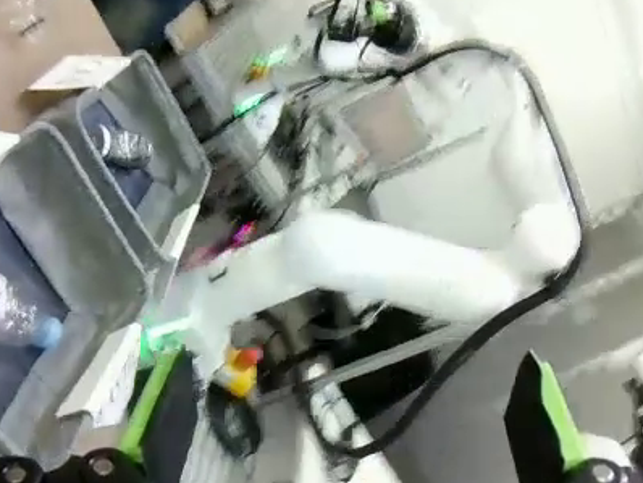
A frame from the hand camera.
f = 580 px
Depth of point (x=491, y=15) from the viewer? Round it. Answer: 2.45 meters
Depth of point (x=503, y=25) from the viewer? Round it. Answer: 2.47 meters
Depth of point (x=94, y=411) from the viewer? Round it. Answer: 0.48 meters
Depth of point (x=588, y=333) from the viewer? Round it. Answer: 2.75 meters
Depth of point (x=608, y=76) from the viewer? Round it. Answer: 2.57 meters
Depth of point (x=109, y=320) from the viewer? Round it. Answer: 0.60 meters
